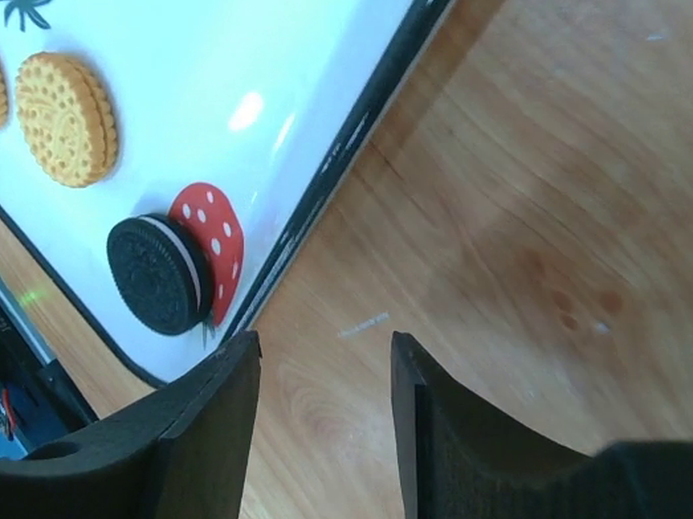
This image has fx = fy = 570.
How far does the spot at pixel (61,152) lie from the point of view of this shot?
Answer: I'd say 21.0 centimetres.
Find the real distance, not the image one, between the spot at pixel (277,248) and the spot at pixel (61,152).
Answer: Straight line: 10.7 centimetres.
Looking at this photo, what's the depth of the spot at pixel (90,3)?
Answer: I'd say 18.7 centimetres.
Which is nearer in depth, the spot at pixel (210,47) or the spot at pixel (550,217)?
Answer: The closer one is the spot at pixel (550,217).
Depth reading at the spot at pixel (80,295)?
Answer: Estimated at 24.2 centimetres.
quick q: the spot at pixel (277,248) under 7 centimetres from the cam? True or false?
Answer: False.
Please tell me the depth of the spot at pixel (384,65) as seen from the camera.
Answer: Maybe 11.9 centimetres.
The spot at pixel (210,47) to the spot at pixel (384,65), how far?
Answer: 6.9 centimetres
